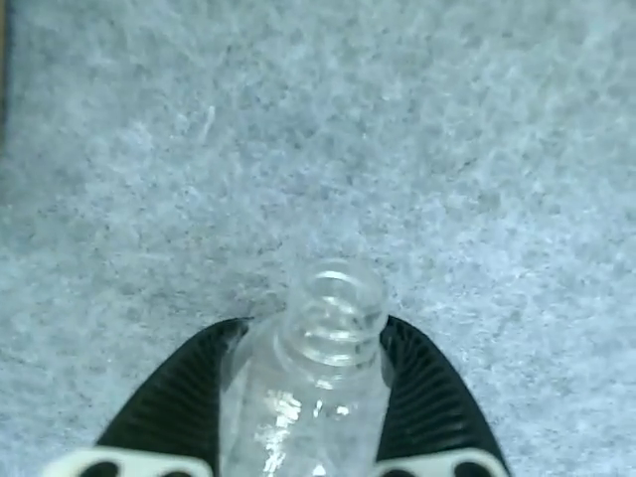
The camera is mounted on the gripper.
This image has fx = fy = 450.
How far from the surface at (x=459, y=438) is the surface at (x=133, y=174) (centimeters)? 10.9
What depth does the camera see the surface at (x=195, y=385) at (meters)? 0.093
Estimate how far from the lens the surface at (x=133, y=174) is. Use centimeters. 13.1
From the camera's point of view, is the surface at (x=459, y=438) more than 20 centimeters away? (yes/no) No.
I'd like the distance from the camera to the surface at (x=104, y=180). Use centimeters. 13.3
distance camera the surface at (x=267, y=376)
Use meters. 0.133
